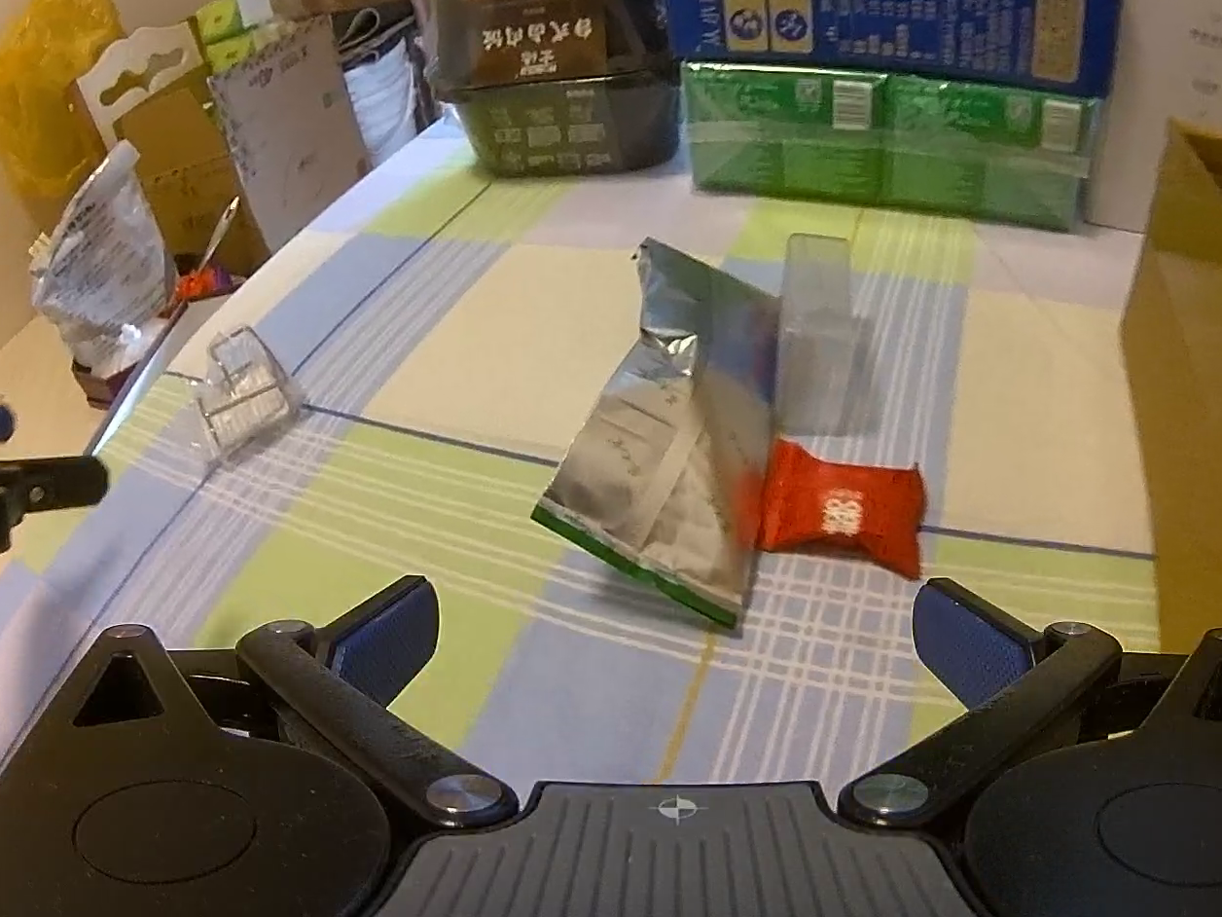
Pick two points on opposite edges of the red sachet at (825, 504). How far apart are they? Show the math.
Real span: about 6.1 cm
Edge pixels: (764, 493), (920, 523)
Span in pixels = sqrt((920 - 764)^2 + (523 - 493)^2) = 159 px
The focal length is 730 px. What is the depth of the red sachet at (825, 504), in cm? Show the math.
Distance = focal length * real span / span in pixels = 730 * 6.1 / 159 = 28.0 cm
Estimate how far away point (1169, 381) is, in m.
0.248
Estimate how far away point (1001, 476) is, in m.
0.283
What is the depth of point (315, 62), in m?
1.089
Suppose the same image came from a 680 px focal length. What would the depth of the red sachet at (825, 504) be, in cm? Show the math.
Distance = focal length * real span / span in pixels = 680 * 6.1 / 159 = 26.1 cm
